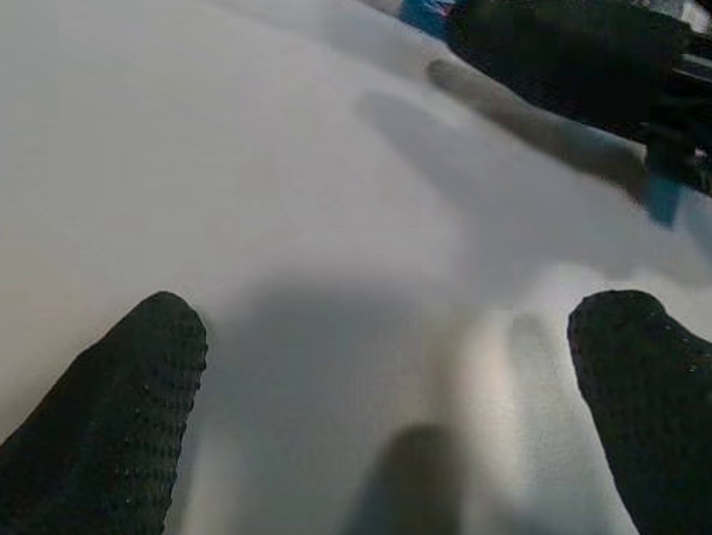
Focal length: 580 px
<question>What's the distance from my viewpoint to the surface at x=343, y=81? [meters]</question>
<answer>About 0.170 m.</answer>
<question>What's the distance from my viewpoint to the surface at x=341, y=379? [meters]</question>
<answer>About 0.114 m.</answer>
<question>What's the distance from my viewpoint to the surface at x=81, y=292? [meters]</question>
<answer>About 0.107 m.</answer>
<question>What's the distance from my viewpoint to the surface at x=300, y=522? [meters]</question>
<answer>About 0.096 m.</answer>
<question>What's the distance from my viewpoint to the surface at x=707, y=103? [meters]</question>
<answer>About 0.153 m.</answer>
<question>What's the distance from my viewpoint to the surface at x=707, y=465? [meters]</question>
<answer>About 0.066 m.</answer>
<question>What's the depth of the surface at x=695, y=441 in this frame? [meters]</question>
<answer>About 0.067 m.</answer>
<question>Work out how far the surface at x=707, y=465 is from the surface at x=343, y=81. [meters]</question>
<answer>About 0.137 m.</answer>
